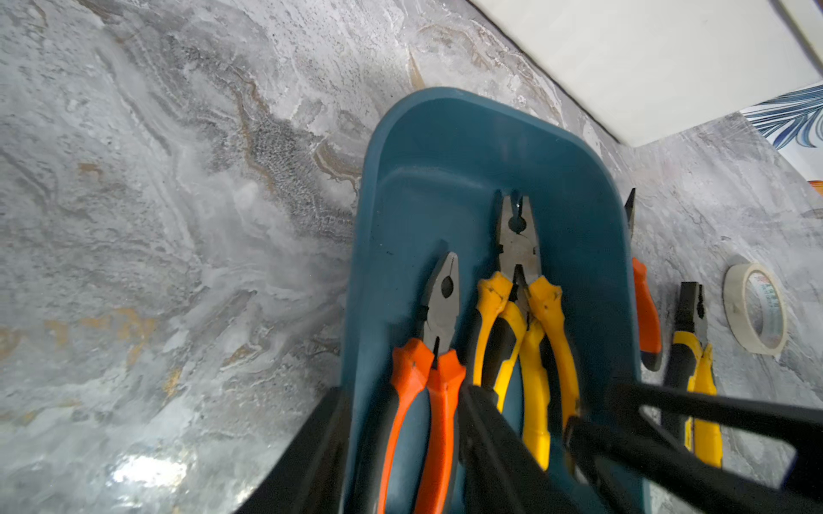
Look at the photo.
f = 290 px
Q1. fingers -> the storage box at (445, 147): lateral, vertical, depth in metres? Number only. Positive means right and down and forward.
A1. 0.025, -0.056, 0.129

